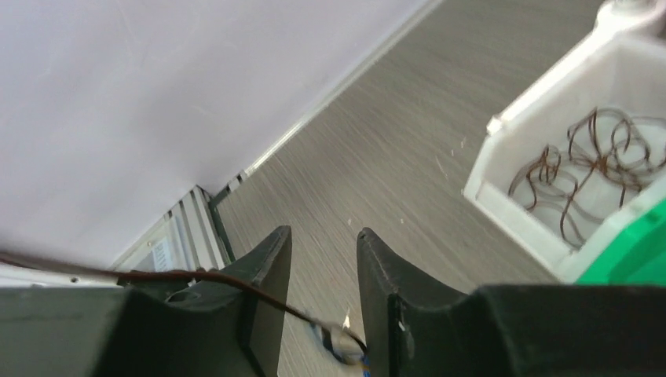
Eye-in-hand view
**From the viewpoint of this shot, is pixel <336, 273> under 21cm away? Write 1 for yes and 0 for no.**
0

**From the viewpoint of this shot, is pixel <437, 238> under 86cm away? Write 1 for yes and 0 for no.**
1

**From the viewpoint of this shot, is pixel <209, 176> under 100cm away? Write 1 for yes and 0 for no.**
1

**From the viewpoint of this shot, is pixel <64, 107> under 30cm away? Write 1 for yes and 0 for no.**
0

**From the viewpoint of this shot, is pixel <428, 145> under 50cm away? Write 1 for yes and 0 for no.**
1

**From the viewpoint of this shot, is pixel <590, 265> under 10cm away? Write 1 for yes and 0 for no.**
0

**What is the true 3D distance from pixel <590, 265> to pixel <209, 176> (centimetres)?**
60.0cm

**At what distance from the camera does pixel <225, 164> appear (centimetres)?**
66.2cm

